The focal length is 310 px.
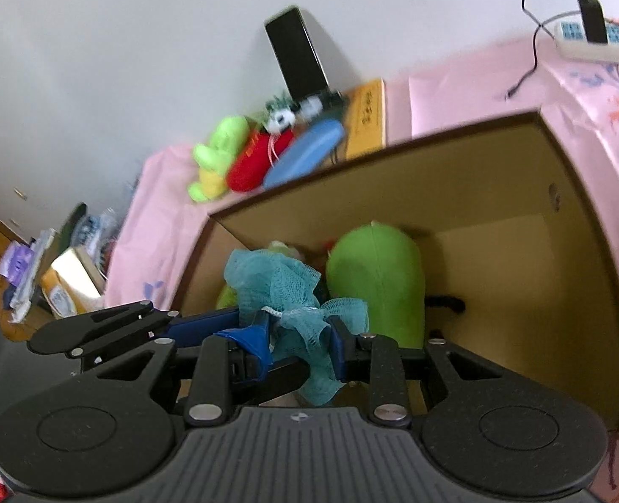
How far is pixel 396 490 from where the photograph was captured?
38mm

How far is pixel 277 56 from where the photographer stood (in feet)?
1.51

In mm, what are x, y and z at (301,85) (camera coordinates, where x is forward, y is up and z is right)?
(471, 274, -12)

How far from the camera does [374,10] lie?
0.40m

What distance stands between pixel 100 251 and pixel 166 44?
530mm

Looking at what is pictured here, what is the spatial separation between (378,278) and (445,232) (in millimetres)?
106

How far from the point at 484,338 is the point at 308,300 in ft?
0.51

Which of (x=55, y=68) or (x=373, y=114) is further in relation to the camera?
(x=55, y=68)

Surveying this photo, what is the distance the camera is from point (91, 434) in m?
0.04

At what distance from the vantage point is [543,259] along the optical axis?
0.21 meters

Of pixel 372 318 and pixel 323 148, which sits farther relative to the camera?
pixel 323 148

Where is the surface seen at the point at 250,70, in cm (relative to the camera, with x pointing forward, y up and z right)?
(52.9, 34.9, -11.2)

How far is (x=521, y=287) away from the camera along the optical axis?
0.21 m

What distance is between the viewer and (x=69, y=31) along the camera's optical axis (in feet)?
1.44

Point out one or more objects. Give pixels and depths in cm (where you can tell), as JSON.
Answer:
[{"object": "bright green plush toy", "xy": [376, 281], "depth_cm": 21.4}, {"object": "open brown cardboard box", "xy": [586, 206]}]

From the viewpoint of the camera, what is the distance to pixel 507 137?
0.602 ft

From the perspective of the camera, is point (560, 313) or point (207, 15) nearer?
point (560, 313)

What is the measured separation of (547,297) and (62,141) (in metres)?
1.20
